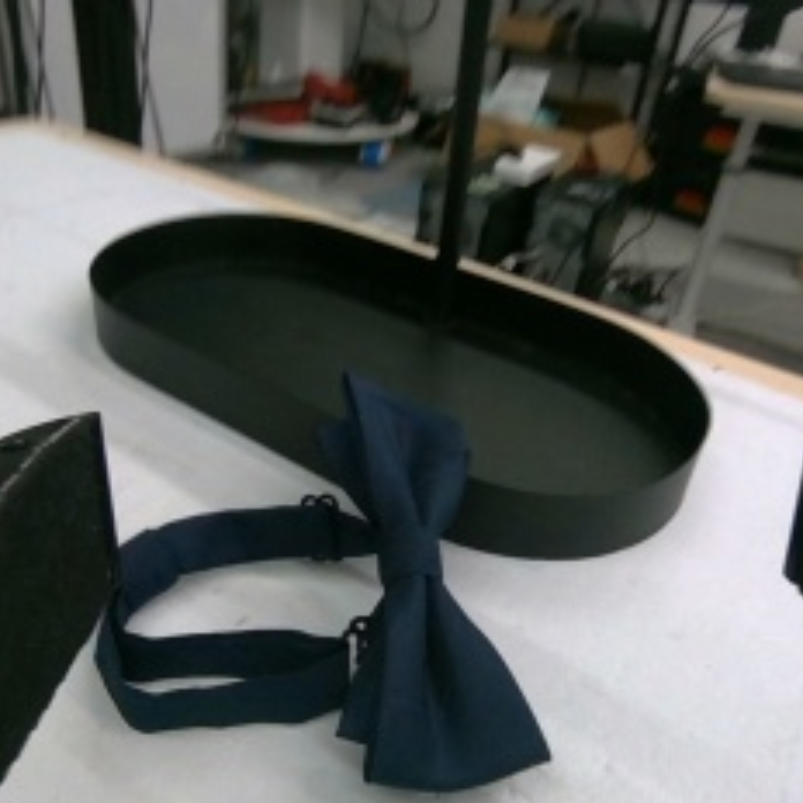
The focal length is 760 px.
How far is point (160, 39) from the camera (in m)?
2.290
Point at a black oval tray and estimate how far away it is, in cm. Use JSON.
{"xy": [250, 302], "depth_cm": 40.2}
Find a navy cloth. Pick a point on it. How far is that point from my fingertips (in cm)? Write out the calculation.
Where the fingertips would meet: pixel (428, 458), depth ≈ 11.2 cm
Navy cloth: pixel (437, 718), depth ≈ 18.3 cm
Forward = object depth - fingertip depth = 18.3 - 11.2 = 7.1 cm
Right of the fingertips ≈ 0.8 cm
Down from the fingertips ≈ 6.7 cm
Total distance = √(forward² + right² + down²) = √(7.1² + 0.8² + 6.7²) = 9.8 cm
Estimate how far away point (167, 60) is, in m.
2.341
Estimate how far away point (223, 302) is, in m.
0.399
